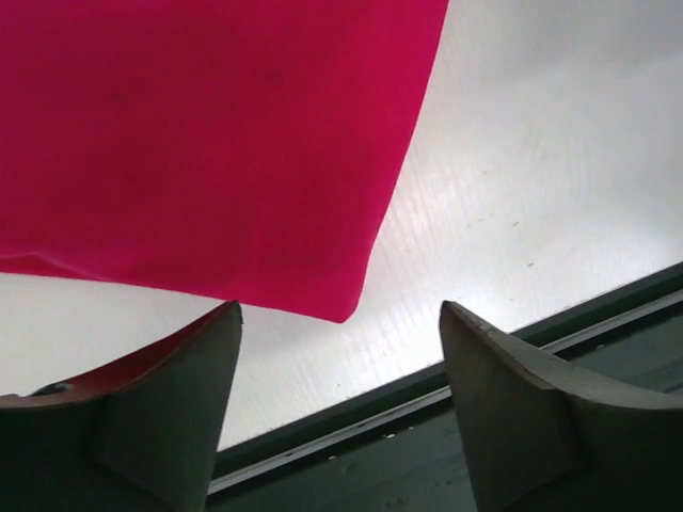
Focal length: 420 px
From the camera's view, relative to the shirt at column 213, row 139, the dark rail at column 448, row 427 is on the right.
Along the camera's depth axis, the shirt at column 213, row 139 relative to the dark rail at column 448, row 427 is closer.
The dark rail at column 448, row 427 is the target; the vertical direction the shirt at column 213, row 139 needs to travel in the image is down.
